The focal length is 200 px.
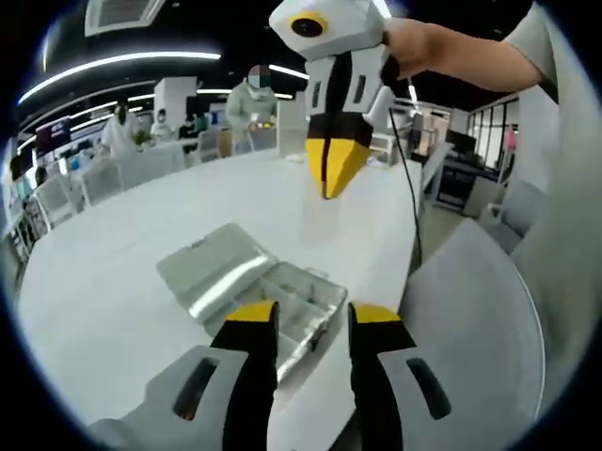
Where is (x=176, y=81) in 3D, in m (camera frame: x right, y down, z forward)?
(-3.013, -3.111, 2.975)

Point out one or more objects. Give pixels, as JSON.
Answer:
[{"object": "divider", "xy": [318, 221]}, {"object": "clear plastic compartment box", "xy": [282, 290]}]

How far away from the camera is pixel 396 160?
1334 mm

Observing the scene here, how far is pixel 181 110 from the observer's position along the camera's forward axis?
337.4 cm

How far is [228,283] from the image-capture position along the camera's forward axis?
26.2cm

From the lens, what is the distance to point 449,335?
0.17 m

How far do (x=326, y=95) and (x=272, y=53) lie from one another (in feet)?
16.04

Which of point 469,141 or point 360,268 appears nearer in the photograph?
point 360,268

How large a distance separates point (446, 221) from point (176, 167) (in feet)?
9.76

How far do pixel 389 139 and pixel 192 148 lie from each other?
258.1 centimetres

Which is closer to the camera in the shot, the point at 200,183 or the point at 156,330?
the point at 156,330

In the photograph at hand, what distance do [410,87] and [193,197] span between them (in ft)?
17.70

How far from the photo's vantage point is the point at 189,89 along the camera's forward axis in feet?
10.86

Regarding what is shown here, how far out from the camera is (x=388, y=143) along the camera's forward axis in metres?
1.17

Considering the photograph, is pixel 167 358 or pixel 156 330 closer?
pixel 167 358

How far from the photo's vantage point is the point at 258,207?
0.58 m

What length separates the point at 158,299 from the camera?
25.1cm

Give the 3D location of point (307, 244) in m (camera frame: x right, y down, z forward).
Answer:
(-0.003, 0.058, 0.430)
